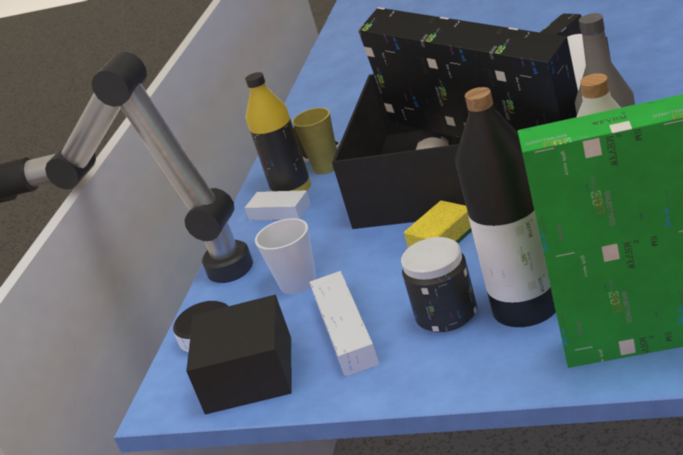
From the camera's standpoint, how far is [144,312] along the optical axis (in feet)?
6.369

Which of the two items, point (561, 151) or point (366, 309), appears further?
point (366, 309)

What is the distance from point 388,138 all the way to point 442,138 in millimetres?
190

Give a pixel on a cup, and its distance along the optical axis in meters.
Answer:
(316,138), 1.898 meters

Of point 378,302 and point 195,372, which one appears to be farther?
point 378,302

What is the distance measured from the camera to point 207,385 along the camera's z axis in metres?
1.438

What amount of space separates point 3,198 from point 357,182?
23.10 inches

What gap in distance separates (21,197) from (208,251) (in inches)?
119.46

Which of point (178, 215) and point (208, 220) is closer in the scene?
point (208, 220)

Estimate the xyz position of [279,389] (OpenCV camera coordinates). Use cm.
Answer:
(-7.8, 20.5, 144.6)

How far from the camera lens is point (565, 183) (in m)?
1.223

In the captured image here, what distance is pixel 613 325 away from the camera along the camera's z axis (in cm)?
131.8

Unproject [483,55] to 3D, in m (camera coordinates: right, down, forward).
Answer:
(0.199, -0.240, 1.595)

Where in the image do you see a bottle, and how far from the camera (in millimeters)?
(502, 215), 1357 millimeters

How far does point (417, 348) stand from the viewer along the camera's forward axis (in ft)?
4.799

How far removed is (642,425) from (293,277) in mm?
1264

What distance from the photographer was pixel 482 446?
8.711ft

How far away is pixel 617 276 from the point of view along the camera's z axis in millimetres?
1282

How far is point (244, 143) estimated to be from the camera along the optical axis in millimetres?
2461
